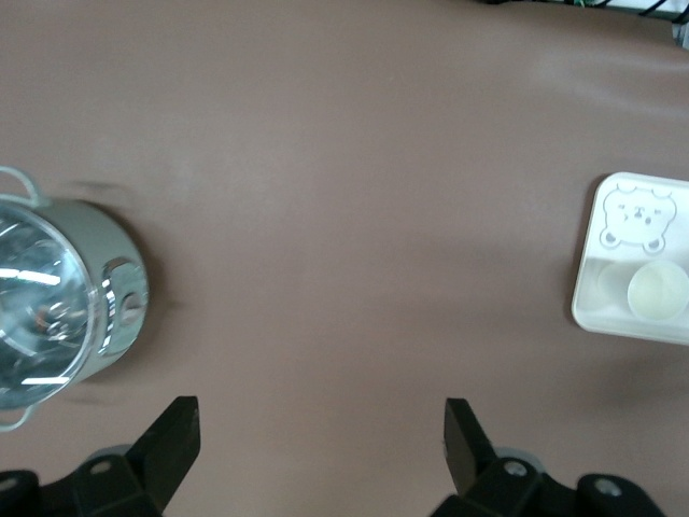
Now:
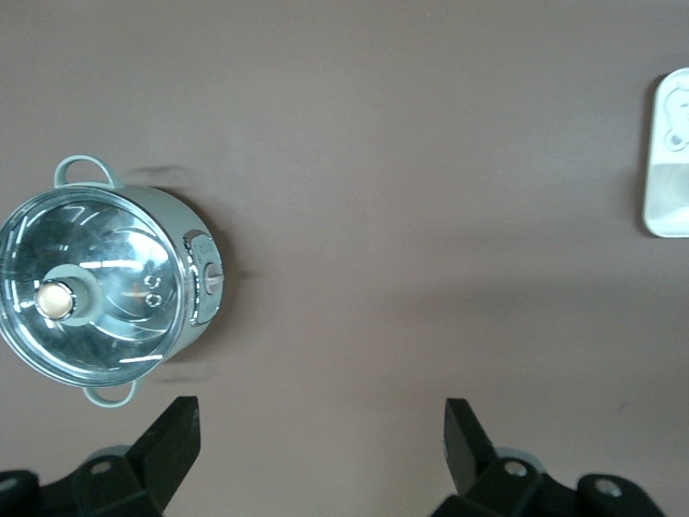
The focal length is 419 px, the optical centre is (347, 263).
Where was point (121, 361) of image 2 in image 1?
[23, 381]
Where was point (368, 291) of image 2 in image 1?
[295, 339]
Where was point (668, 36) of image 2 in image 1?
[612, 139]
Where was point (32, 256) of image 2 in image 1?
out of view
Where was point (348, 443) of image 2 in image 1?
[254, 487]
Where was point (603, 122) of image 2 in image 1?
[545, 209]
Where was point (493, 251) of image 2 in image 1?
[424, 318]
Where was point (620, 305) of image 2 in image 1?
[540, 388]
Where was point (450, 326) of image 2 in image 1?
[372, 386]
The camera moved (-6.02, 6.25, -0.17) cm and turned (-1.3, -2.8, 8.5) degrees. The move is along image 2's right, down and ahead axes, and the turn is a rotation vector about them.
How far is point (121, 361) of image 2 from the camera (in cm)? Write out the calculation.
Match in image 1: (23, 381)
Lens distortion: small
Without the rotation = (23, 381) rotated by (1.3, 2.8, -8.5) degrees = (76, 410)
Shift in y = 410 - 361 = 49 px
Pixels from centre = 410 - 263 = 147 px
Depth = (focal length · move down - pixels from centre · move ahead) / shift = (419 · 6.25 - 147 · (-0.17)) / 49 = (2618.75 - (-24.99)) / 49 = 2643.74 / 49 = 54.0 cm
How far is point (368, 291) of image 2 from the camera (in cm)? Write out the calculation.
Match in image 1: (295, 339)
Lens distortion: small
Without the rotation = (295, 339) rotated by (1.3, 2.8, -8.5) degrees = (327, 334)
Shift in y = 334 - 291 = 43 px
Pixels from centre = 334 - 263 = 71 px
Depth = (focal length · move down - pixels from centre · move ahead) / shift = (419 · 6.25 - 71 · (-0.17)) / 43 = (2618.75 - (-12.07)) / 43 = 2630.82 / 43 = 61.2 cm
